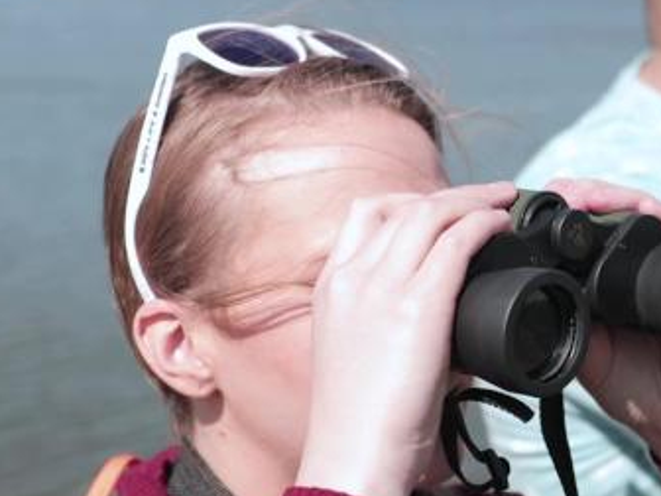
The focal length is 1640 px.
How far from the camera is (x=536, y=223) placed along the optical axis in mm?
1344

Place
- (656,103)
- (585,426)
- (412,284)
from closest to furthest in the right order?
(412,284) → (585,426) → (656,103)

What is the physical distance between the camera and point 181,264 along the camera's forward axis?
1.47 meters

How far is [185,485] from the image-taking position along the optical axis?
4.81 feet

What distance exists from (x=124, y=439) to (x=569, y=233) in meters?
7.50

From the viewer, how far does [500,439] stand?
2031 mm

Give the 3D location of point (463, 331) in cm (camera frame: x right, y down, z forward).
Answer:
(10, 6, 121)

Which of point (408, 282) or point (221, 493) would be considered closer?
point (408, 282)

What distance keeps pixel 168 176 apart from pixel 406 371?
396 millimetres

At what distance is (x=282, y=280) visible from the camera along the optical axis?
141cm

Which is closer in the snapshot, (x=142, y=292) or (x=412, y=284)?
(x=412, y=284)

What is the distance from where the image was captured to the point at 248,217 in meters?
1.43

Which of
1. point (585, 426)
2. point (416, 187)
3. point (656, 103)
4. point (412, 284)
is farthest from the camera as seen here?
point (656, 103)

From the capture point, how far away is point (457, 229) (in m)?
1.22

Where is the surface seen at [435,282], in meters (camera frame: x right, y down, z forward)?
(0.08, 0.03, 1.19)

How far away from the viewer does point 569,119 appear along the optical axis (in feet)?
66.8

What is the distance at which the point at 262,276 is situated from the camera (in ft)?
4.64

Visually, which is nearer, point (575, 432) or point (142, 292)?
point (142, 292)

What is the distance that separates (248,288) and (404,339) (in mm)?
268

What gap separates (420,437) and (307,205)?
300 mm

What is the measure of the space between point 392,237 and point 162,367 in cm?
35

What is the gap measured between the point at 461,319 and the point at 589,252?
0.22m

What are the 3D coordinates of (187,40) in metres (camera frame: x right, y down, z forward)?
(-0.13, -0.19, 1.56)
